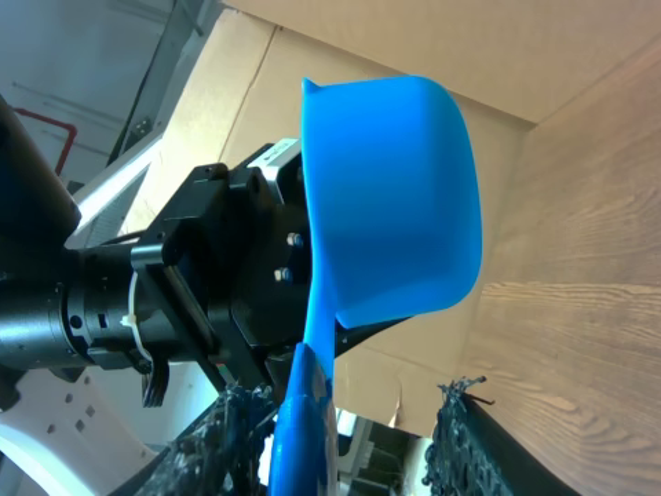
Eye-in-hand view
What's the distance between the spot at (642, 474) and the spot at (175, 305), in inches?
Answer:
19 in.
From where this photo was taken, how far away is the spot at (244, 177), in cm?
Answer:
18 cm.
